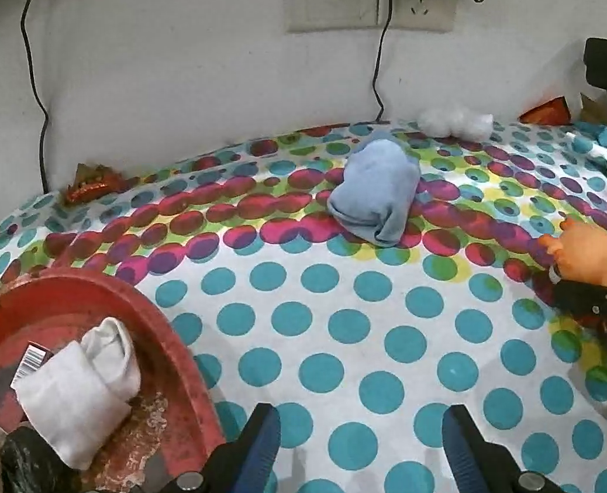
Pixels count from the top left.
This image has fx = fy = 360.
Operator: Between point (x=383, y=347) and the tray at (x=179, y=355), what's the distance, in cm?
Robot: 11.0 centimeters.
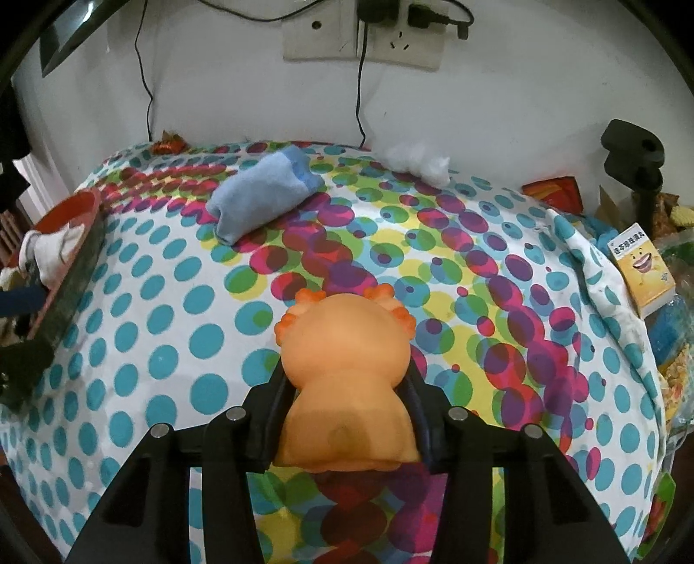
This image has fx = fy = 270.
Operator: Between the blue sock at (x=265, y=191) and point (x=414, y=280), what's the distance, in cm?
Robot: 12.5 centimeters.
